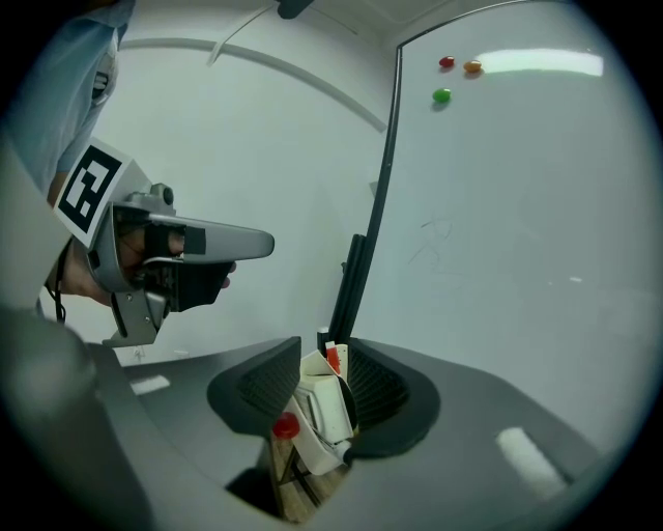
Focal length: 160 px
From the camera's point of view, is pixel (x=236, y=244) or pixel (x=337, y=280) farther away?
(1) pixel (x=236, y=244)
(2) pixel (x=337, y=280)
=> 2
Could you estimate how far pixel (x=323, y=198) is from the camera?
(1) 1.213 meters
(2) 1.772 meters
(3) 0.830 meters
=> 3
How far off is pixel (x=276, y=152) from whoever took this picture?
(1) 0.662 meters
(2) 0.198 meters
(3) 0.362 meters
=> 1
I need to know which of pixel (x=374, y=373) and pixel (x=309, y=317) is farther from the camera.
(1) pixel (x=374, y=373)
(2) pixel (x=309, y=317)
=> 2
Find the distance between pixel (x=213, y=235) and the camera.
(1) 0.199 meters
(2) 0.099 meters
(3) 0.401 meters
=> 2
How far apart, point to point, are pixel (x=337, y=280) and pixel (x=276, y=152)?
(1) 3.518 meters
(2) 1.662 meters
(3) 0.785 meters
=> 3
